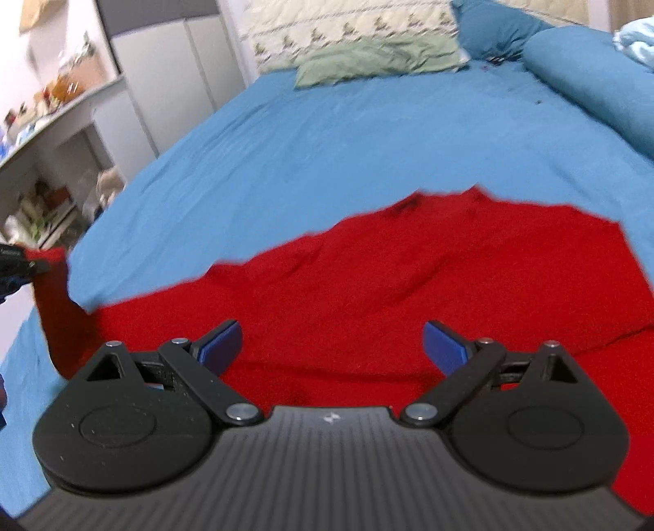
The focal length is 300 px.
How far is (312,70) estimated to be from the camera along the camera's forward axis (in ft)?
3.21

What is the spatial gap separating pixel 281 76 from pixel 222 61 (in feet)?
1.18

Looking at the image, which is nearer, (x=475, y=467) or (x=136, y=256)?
(x=475, y=467)

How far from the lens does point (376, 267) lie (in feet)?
0.98

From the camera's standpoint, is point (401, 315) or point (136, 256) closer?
point (401, 315)

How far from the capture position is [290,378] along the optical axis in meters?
0.23

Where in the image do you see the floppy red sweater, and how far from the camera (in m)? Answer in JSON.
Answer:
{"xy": [409, 286], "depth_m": 0.272}

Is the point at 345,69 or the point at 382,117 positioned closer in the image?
the point at 382,117

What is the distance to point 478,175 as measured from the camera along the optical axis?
39.4 centimetres

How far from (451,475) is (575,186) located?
0.47 m

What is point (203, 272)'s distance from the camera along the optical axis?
14.08 inches

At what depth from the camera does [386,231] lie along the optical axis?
0.34 metres

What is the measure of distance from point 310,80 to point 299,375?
1047 millimetres

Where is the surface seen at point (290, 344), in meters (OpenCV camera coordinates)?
(-0.035, 0.074, 0.253)

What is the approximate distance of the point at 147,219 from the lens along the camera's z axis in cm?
50.6

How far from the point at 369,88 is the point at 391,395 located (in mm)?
927

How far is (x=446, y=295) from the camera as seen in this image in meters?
0.25

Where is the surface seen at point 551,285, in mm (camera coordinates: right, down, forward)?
(203, 25, 227)
